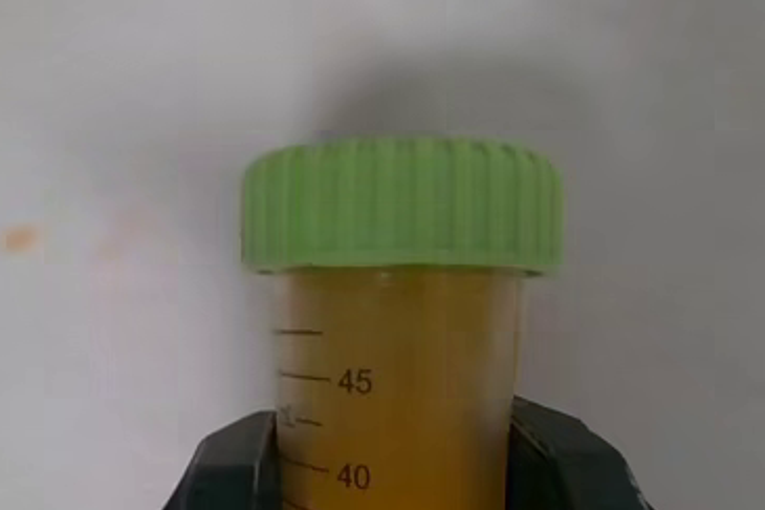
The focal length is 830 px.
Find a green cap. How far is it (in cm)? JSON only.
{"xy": [357, 202], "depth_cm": 7.7}
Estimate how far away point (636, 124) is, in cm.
11.0
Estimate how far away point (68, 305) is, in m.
0.12
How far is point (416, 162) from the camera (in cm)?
7.6
